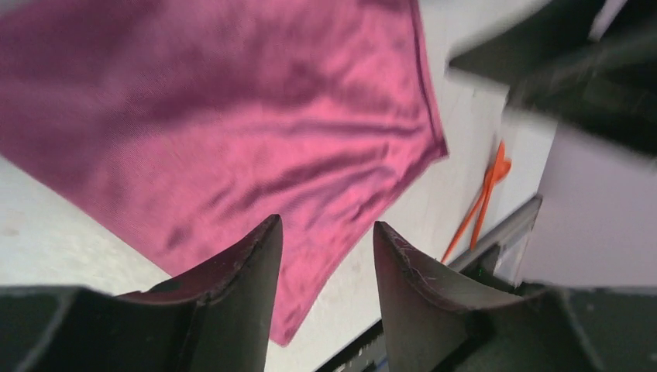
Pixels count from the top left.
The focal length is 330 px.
The left/right displacement of the fabric near (204, 114) relative to the tool tip is 2.5 inches to the left.
The along-axis distance from the fingertips to the fabric near (204, 114) works out to 2.2 inches.
